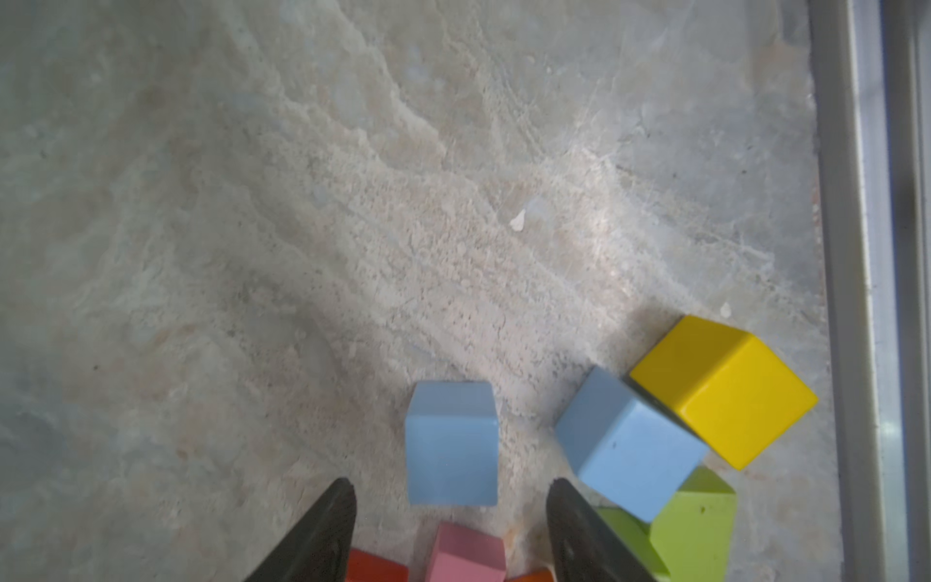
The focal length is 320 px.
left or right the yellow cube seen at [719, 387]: right
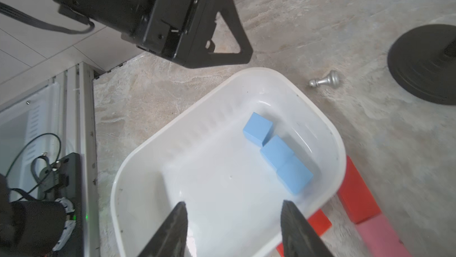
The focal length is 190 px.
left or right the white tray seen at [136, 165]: left
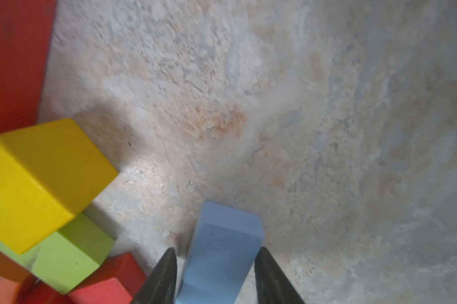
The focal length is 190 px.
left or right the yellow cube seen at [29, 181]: left
